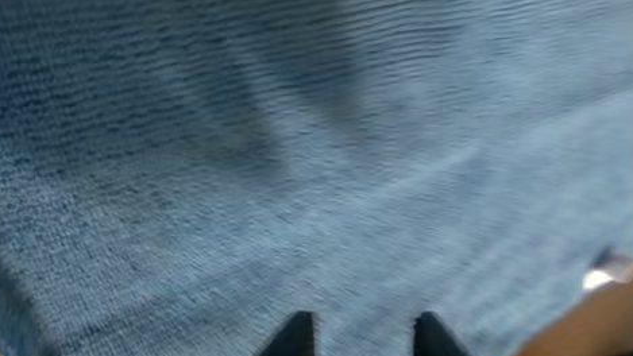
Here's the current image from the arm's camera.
For this photo, is the surface at 568,353 or the surface at 208,246 closer to the camera? The surface at 208,246
How far are the surface at 568,353 and the surface at 405,68 from each other? 10.6 inches
Could you tell me how far apart the surface at 296,82 and the surface at 406,51 really are? 1.4 inches
the camera and the surface at 296,82 more than 2 inches apart? Yes
From the viewpoint of this shot, is the surface at 242,134 under 7 inches away? Yes
Estimate how far from the lens the surface at 405,68 is. 4.9 inches
